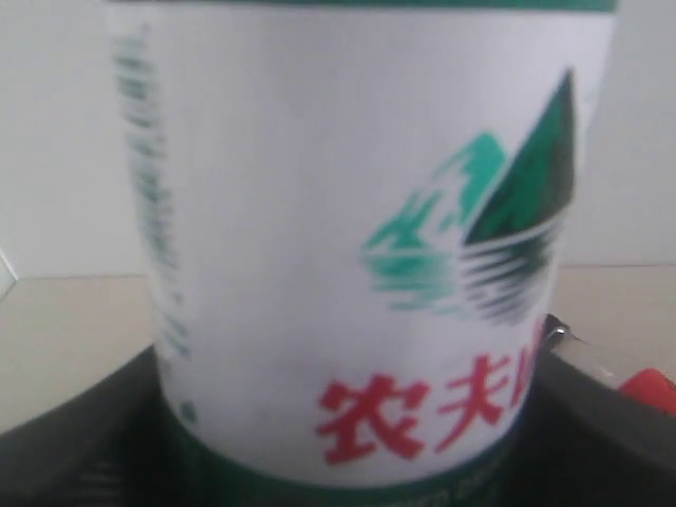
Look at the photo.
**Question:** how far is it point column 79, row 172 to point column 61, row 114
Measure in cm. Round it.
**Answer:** About 7 cm

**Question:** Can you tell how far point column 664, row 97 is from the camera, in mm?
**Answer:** About 417 mm

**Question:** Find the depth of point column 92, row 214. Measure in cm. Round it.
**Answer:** About 55 cm

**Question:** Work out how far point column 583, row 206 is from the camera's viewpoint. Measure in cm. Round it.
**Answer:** About 49 cm

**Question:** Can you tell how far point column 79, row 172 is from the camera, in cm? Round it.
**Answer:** About 52 cm

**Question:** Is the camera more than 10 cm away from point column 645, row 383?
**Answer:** Yes

